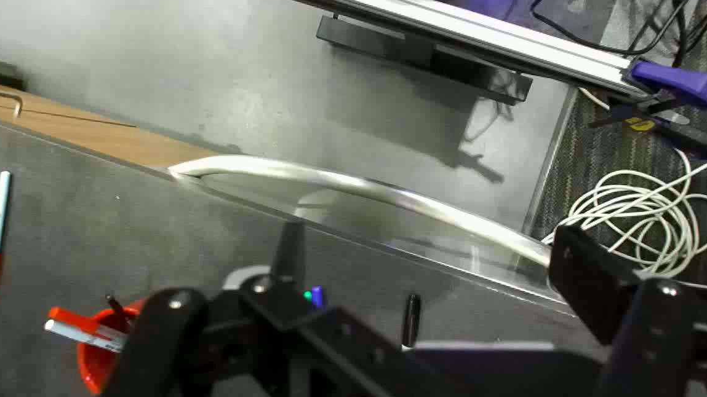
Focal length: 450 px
Query: checking depth order, the black pen at <115, 306> or the spot at <360, 369> nearer the camera?
Result: the spot at <360, 369>
Query: Compute the depth of the spot at <509, 202> in camera coordinates.
Result: 125.2 centimeters
Query: How far into the scene is the spot at <667, 211>, counting from the camera?
Result: 117.9 centimeters
Query: Does the spot at <38, 106> fall at a range of less than 150 centimeters from the camera? Answer yes or no.
Result: yes
Query: How far does the spot at <537, 336> lie from the point of view of this shot?
Result: 42.6 centimeters
Query: Can you estimate how far the black pen at <115, 306> is from the spot at <38, 106>?
Result: 95.2 centimeters
Query: Tell me the distance from the viewpoint to the spot at <514, 143>.
Result: 123.9 centimeters
Query: Depth reading at the spot at <121, 383>?
Result: 8.2 centimeters
